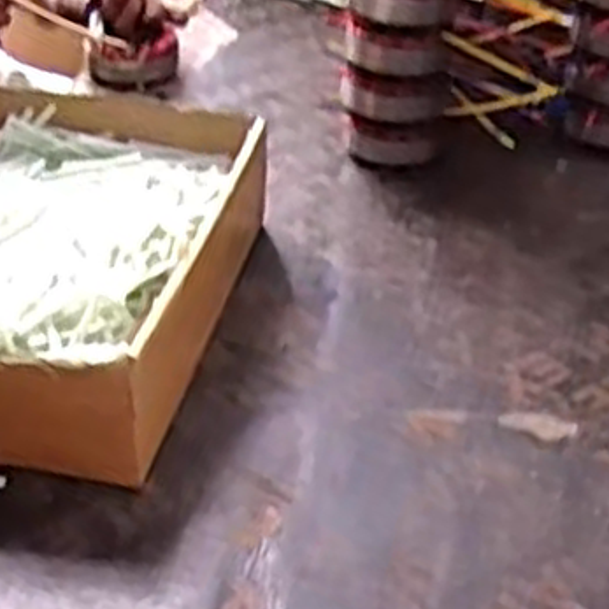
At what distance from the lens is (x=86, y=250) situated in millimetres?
732

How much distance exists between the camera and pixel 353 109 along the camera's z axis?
0.97 metres

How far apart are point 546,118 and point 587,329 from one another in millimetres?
265

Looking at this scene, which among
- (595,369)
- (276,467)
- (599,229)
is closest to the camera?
(276,467)

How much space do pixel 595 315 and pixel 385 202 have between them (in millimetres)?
205

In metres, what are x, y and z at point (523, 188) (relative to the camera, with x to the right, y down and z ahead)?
(0.174, -0.092, 0.955)

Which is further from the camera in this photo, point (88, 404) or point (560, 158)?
point (560, 158)

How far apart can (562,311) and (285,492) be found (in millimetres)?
256

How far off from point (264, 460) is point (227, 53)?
58.0 cm

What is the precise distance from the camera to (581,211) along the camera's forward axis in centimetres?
92.6

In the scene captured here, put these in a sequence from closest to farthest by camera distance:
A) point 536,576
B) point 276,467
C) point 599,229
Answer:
point 536,576, point 276,467, point 599,229

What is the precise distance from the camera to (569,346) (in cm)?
79.6

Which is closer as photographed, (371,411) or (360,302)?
(371,411)

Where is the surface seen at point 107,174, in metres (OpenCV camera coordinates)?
(-0.141, -0.093, 0.860)

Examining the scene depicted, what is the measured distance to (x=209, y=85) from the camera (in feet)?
3.63

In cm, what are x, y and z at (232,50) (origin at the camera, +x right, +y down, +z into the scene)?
(-7.1, -24.9, 118.0)

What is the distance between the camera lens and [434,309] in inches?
32.57

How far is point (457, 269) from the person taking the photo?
86.8 centimetres

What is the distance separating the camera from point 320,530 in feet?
2.16

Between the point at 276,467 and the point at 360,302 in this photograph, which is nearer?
the point at 276,467

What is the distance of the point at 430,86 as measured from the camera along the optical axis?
3.105 ft

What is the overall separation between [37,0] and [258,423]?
2.043 ft

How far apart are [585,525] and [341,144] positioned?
44.8 cm
